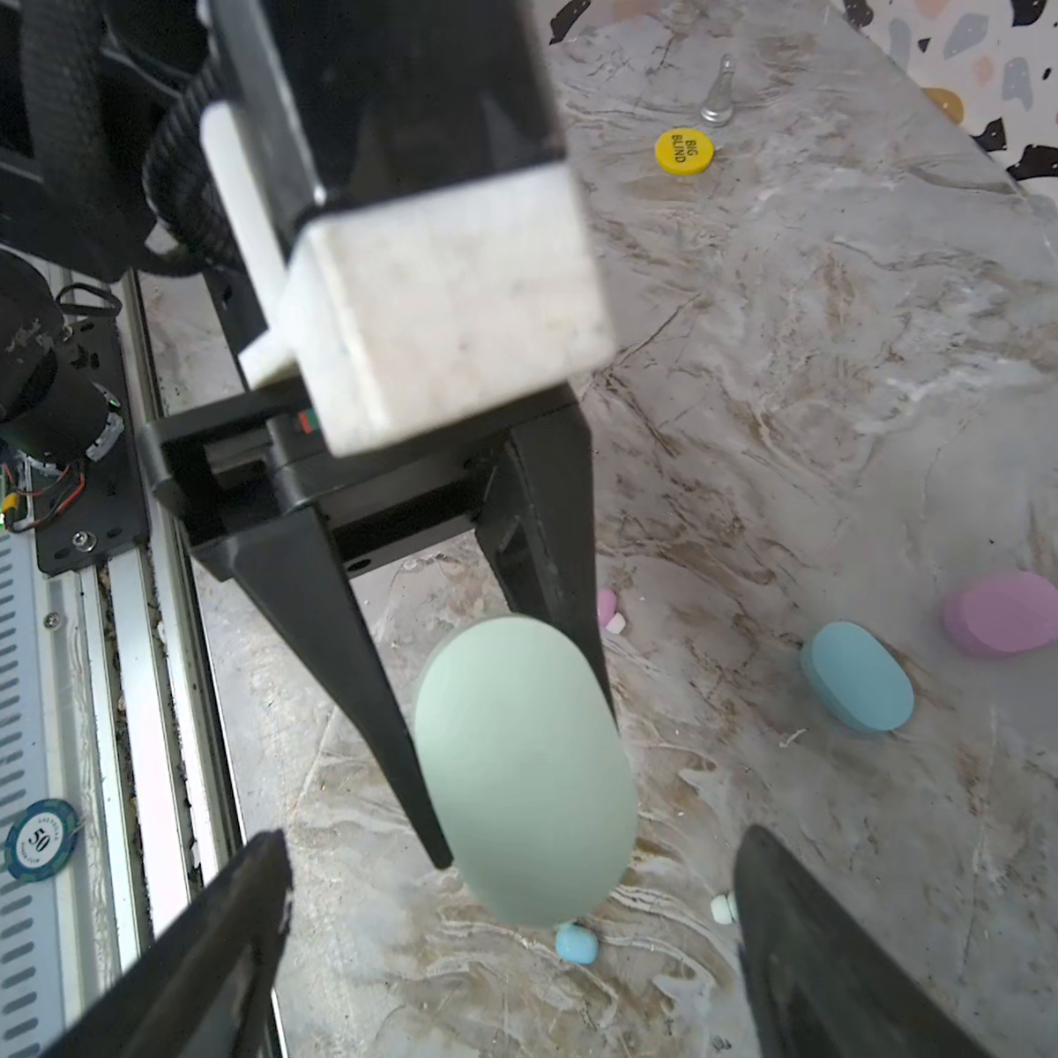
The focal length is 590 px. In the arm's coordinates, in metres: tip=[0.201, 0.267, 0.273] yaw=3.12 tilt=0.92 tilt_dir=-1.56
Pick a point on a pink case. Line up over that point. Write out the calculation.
Pink case: pixel (1007, 614)
Going straight down, the gripper lands at: (512, 857)
Error right in the picture: about 0.275 m
Error up in the picture: about 0.105 m
Picture right, in the arm's axes = (cos(yaw), sin(yaw)) = (cos(3.12), sin(3.12)) = (-1.000, 0.022)
Picture up, in the arm's axes = (-sin(yaw), cos(yaw)) = (-0.022, -1.000)
Move = error right * picture right + error up * picture up = 0.275 * (-1.000, 0.022) + 0.105 * (-0.022, -1.000) = (-0.277, -0.099) m
Target = tip + move = (0.201, 0.267) + (-0.277, -0.099) = (-0.076, 0.168) m
Length of the move = sqrt((-0.277)^2 + (-0.099)^2) = 0.294 m
Already lined up (within 0.02 m)? 0.294 >= 0.02, so no
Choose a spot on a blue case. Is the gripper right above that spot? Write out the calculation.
Blue case: pixel (857, 676)
Going straight down, the gripper lands at: (512, 857)
Error right in the picture: about 0.183 m
Error up in the picture: about 0.075 m
Picture right, in the arm's axes = (cos(yaw), sin(yaw)) = (cos(3.12), sin(3.12)) = (-1.000, 0.022)
Picture up, in the arm's axes = (-sin(yaw), cos(yaw)) = (-0.022, -1.000)
Move = error right * picture right + error up * picture up = 0.183 * (-1.000, 0.022) + 0.075 * (-0.022, -1.000) = (-0.185, -0.071) m
Target = tip + move = (0.201, 0.267) + (-0.185, -0.071) = (0.016, 0.196) m
Length of the move = sqrt((-0.185)^2 + (-0.071)^2) = 0.198 m
Lined up (within 0.02 m)? 0.198 >= 0.02, so no
